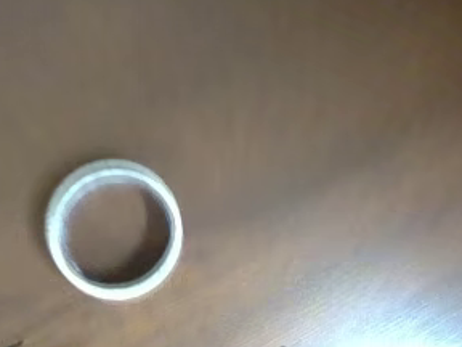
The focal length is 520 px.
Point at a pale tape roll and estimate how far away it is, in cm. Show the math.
Position in the image: (109, 172)
Opposite edges: (113, 159), (113, 299)
Span in the image = 299 - 159 = 140 px
Actual span ≈ 9.7 cm
Distance from the camera = focal length * actual span / span in the image = 520 * 9.7 / 140 = 36.0 cm
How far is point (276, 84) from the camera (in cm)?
39.4
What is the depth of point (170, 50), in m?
0.39
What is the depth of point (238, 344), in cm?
37.2
